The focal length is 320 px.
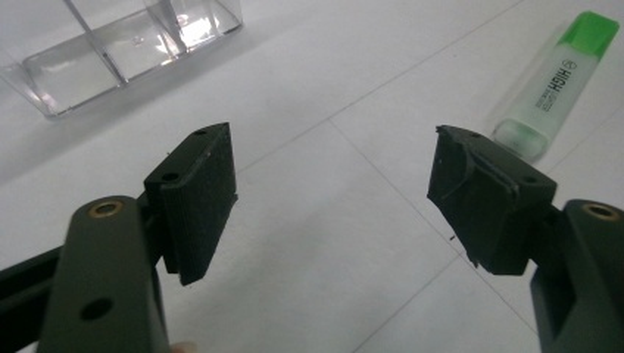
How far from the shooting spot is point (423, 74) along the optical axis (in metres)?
0.19

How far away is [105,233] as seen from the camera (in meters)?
0.07

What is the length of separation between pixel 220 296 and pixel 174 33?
156 mm

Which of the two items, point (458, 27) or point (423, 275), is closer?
point (423, 275)

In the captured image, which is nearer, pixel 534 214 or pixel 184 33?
pixel 534 214

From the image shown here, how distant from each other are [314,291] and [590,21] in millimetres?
221

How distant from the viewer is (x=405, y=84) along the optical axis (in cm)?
18.8

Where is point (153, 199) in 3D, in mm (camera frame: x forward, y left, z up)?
(76, 38, -6)

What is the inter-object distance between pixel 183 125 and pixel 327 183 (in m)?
0.08

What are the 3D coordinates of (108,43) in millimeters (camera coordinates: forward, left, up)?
(198, 127, 83)

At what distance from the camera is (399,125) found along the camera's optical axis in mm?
174

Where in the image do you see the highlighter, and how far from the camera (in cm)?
(559, 81), 17.1 cm

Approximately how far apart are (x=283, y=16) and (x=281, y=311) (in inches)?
7.26

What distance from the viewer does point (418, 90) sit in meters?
0.19

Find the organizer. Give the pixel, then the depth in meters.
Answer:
[118, 50], 0.194 meters

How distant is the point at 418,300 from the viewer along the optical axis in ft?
0.44

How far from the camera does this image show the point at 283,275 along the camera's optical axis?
0.14 metres

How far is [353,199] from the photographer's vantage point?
154 mm

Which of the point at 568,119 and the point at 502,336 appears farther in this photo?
the point at 568,119
